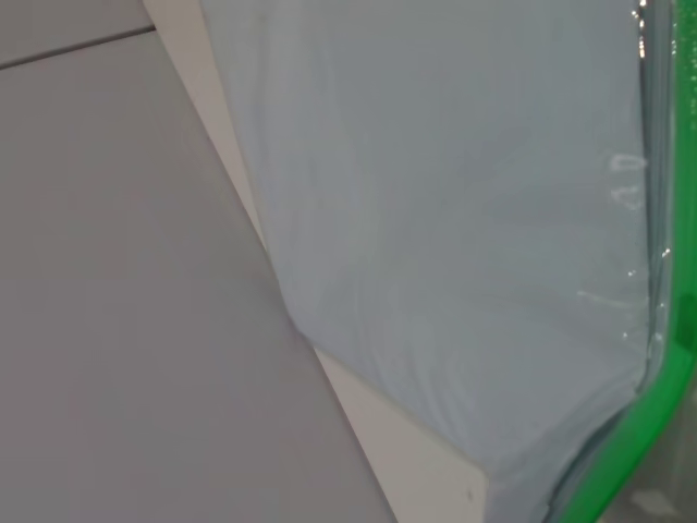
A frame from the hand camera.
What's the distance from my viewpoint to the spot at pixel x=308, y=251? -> Around 28.6 centimeters
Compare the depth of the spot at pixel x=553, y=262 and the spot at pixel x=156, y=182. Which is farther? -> The spot at pixel x=156, y=182
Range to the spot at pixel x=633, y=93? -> Around 12.8 centimeters
